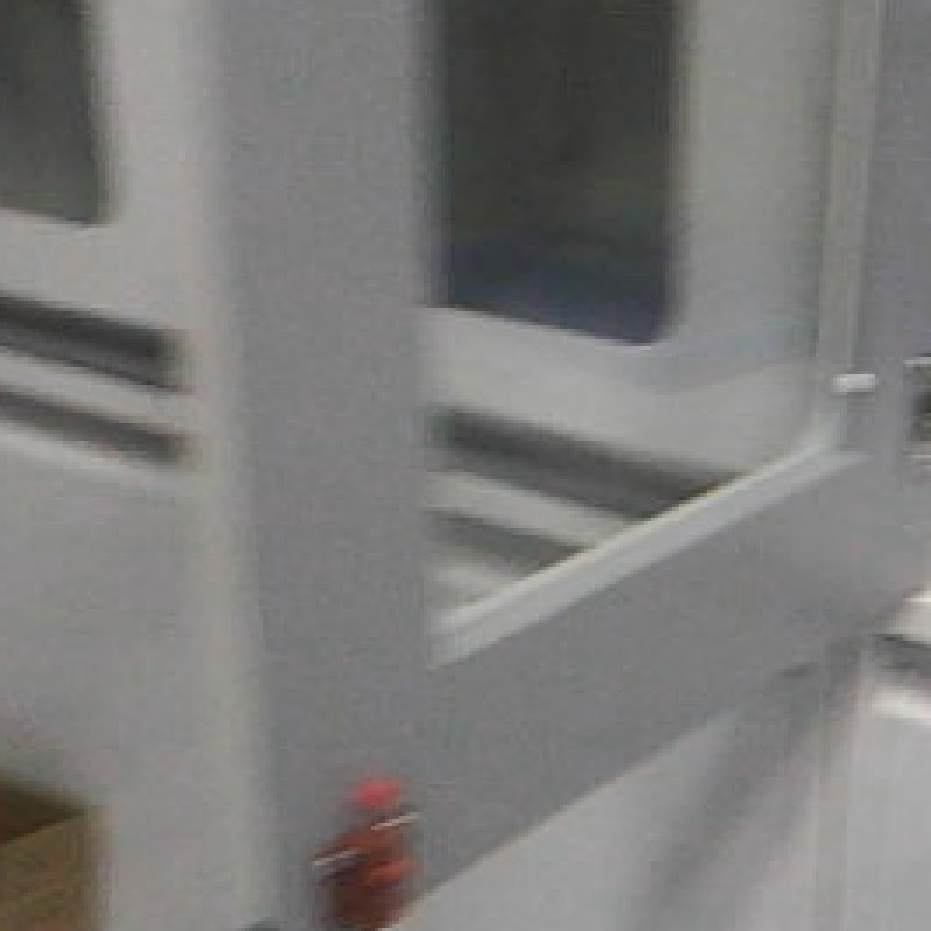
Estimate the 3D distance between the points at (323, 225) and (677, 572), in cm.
23.9
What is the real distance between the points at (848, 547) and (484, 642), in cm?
22.3
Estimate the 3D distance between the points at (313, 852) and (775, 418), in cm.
40.1
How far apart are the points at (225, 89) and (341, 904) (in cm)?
27.8
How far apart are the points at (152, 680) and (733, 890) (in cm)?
50.9
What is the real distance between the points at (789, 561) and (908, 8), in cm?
23.8
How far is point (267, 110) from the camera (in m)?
0.491
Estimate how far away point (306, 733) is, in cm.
57.1
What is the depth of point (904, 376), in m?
0.788
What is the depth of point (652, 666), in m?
0.707
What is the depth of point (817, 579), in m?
0.782
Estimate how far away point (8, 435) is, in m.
1.304
